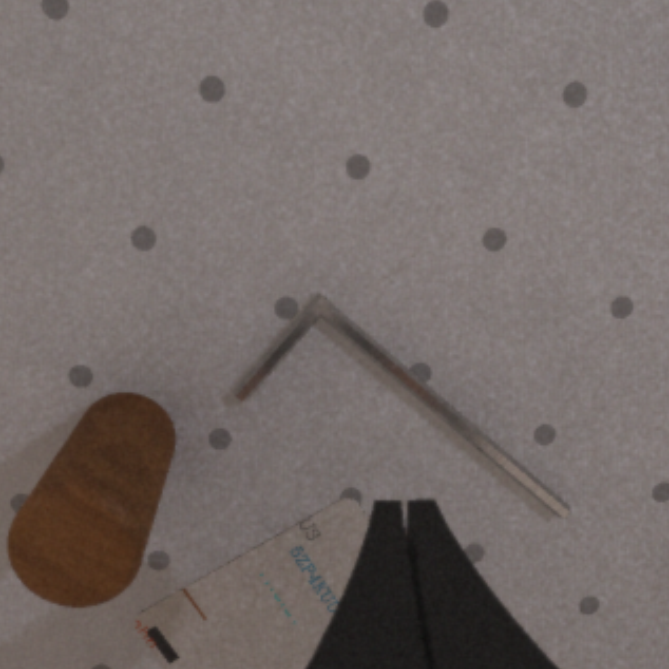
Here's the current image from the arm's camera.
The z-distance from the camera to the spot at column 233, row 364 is 156mm.
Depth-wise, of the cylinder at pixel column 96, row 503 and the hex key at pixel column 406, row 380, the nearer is the cylinder.
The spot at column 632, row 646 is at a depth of 178mm.
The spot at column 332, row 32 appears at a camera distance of 145mm.
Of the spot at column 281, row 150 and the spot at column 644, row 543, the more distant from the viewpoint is the spot at column 644, row 543.
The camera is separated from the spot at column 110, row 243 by 149mm.
